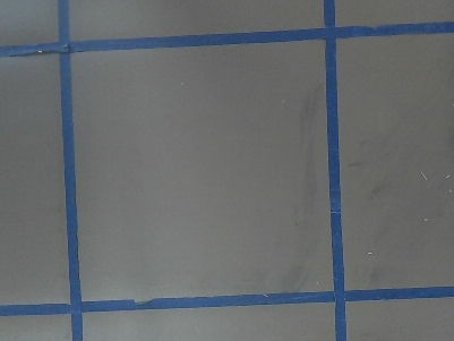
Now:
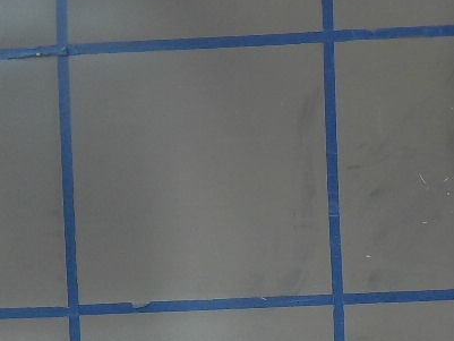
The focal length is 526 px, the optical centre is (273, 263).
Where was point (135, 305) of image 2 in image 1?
[137, 302]
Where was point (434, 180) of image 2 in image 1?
[435, 177]
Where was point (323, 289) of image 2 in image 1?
[325, 286]
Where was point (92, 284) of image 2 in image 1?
[94, 281]
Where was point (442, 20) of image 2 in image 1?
[443, 17]
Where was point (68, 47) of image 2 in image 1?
[70, 44]
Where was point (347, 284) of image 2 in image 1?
[348, 281]
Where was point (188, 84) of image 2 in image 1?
[190, 81]
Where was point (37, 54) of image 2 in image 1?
[39, 52]
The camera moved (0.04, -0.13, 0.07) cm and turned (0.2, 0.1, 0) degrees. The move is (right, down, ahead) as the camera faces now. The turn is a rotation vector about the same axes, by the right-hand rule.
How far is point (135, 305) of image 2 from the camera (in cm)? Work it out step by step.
Same point in image 1: (137, 302)
Lens distortion: small
With the camera's turn undone = (137, 302) rotated by (-0.2, -0.1, 0) degrees = (136, 304)
Shift in x = 136 - 135 = 1 px, too small to triangulate
Estimated depth ≈ 48.1 cm
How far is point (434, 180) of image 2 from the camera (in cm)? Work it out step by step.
Same point in image 1: (435, 177)
Lens distortion: small
With the camera's turn undone = (435, 177) rotated by (-0.2, -0.1, 0) degrees = (434, 179)
Shift in y = 179 - 180 = -1 px, too small to triangulate
Estimated depth ≈ 47.1 cm
